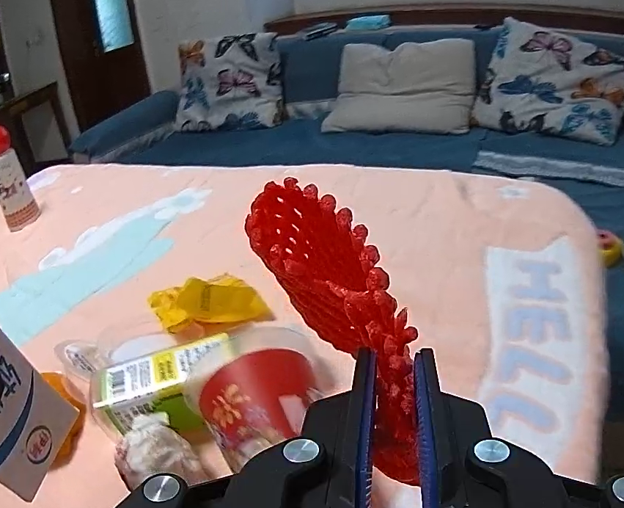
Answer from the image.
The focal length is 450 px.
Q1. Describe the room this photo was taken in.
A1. A living room with a sofa

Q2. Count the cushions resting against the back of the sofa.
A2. There are three cushions.

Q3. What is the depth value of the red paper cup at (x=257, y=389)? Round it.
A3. 24 cm

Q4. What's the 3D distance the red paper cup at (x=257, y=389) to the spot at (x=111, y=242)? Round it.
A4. 45 cm

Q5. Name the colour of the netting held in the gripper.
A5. Bright red

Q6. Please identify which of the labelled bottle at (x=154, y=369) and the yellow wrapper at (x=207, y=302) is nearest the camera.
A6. the labelled bottle

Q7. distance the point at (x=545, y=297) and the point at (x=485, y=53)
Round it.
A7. 161 cm

